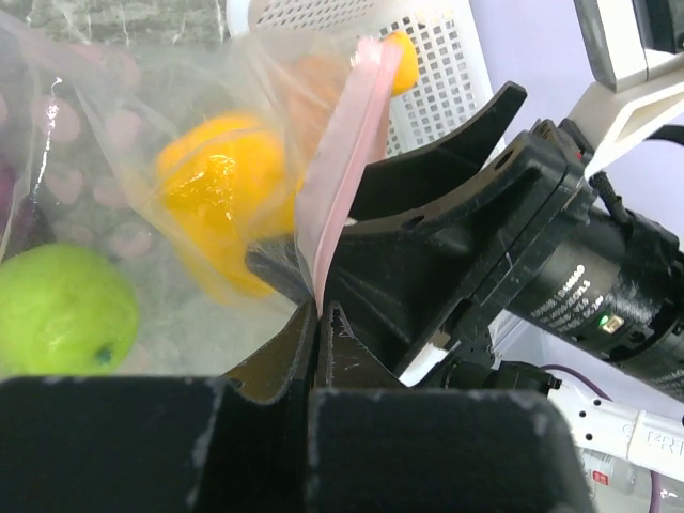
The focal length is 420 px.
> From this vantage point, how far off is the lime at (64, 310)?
25.6 cm
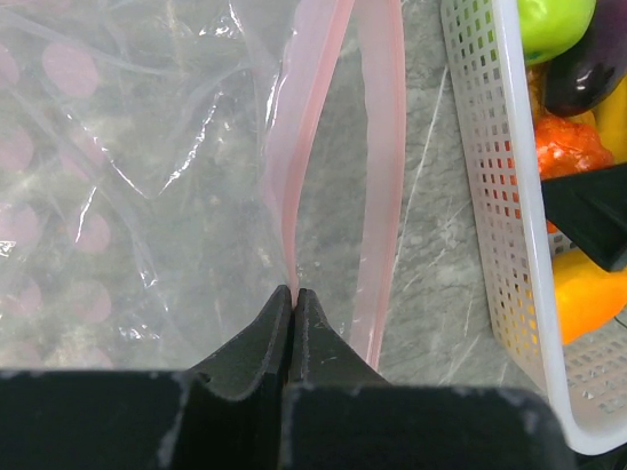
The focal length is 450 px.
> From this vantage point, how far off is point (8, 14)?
25.1 cm
